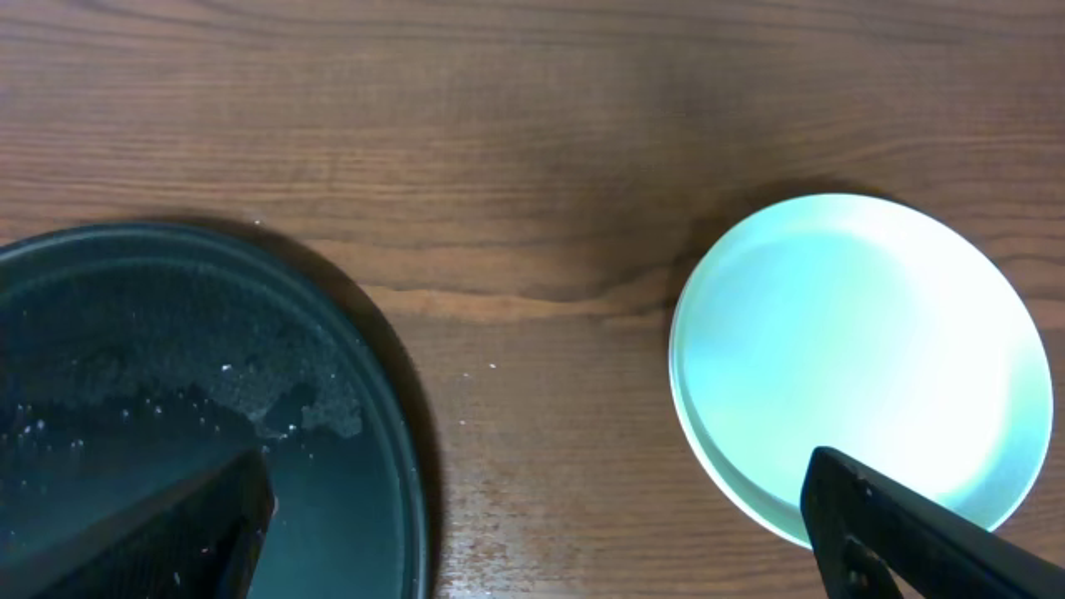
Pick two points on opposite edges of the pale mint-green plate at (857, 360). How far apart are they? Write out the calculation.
Real size ~ 19.2 cm
Opposite edges: (672, 383), (1044, 349)
Size in the image = sqrt((1044 - 672)**2 + (383 - 349)**2) = 374 px
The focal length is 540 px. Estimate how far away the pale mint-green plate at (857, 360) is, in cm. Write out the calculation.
Depth = focal length * real size / size in the image = 540 * 19.2 / 374 = 27.7 cm
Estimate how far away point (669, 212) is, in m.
0.330
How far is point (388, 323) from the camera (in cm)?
31.5
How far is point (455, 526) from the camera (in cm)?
28.6
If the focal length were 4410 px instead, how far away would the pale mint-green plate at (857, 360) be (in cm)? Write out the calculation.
Depth = focal length * real size / size in the image = 4410 * 19.2 / 374 = 226.4 cm
